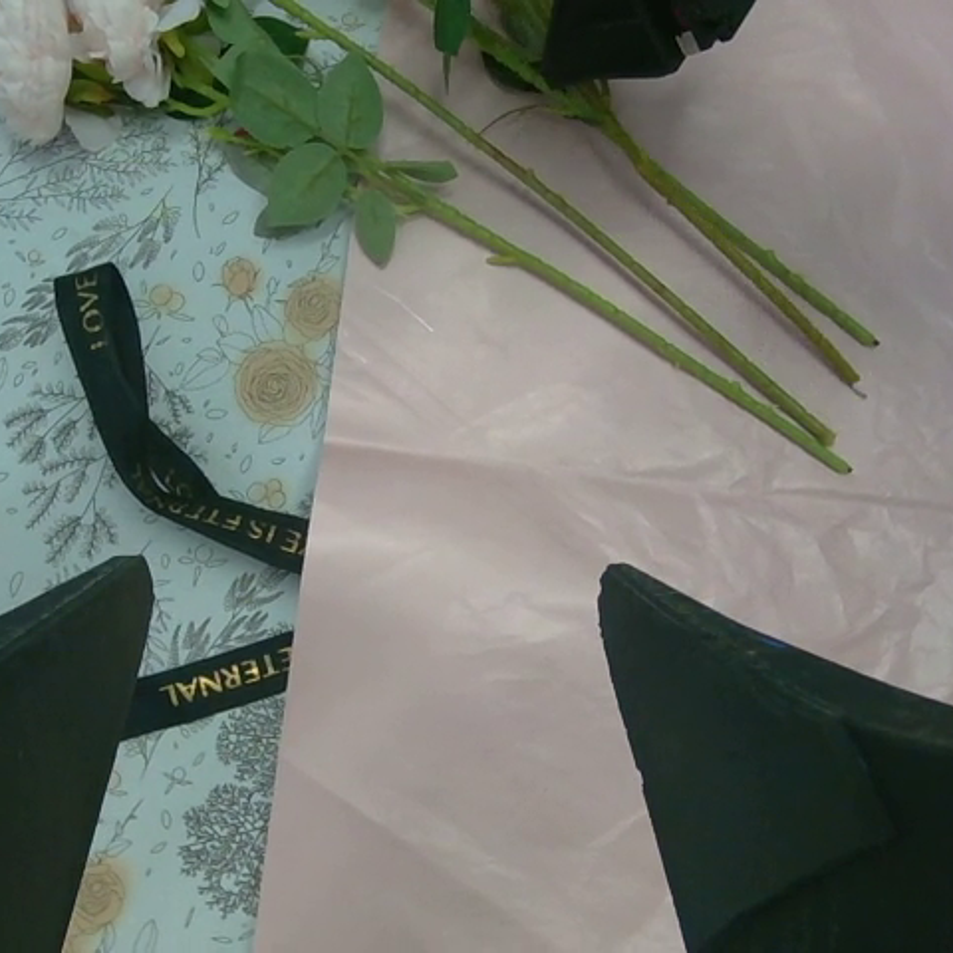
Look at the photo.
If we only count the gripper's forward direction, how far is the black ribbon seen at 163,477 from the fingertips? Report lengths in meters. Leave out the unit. 0.142
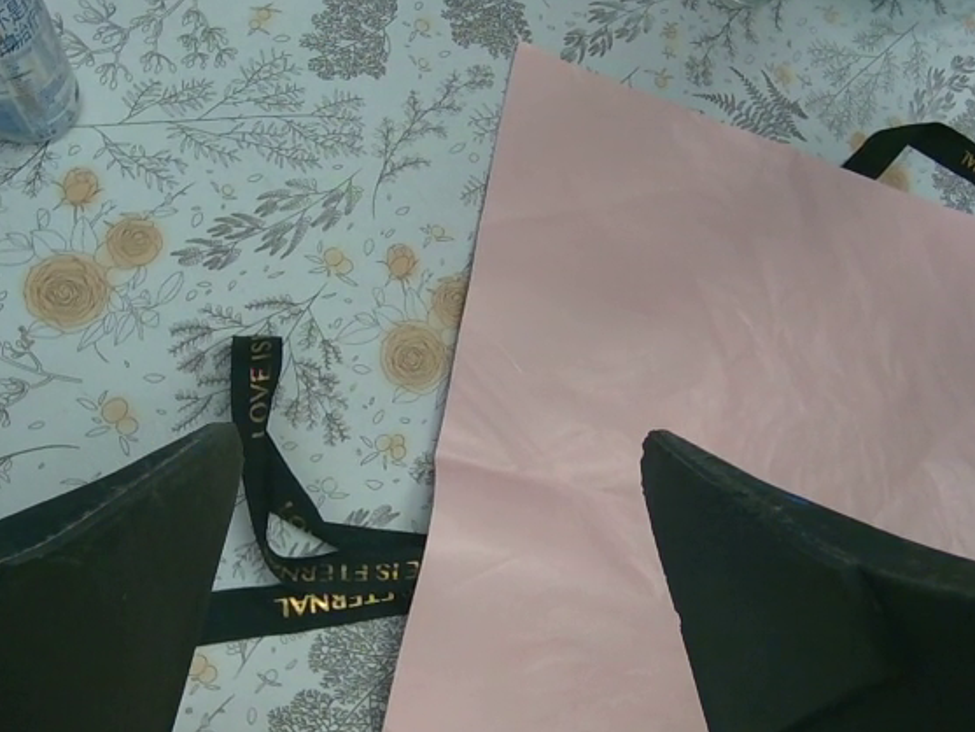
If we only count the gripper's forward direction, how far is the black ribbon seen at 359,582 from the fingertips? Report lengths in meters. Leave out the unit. 0.051
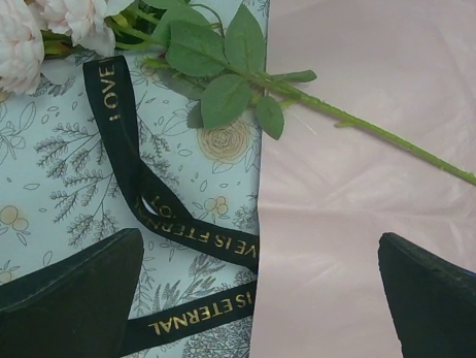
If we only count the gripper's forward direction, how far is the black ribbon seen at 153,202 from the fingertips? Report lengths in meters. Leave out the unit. 0.093
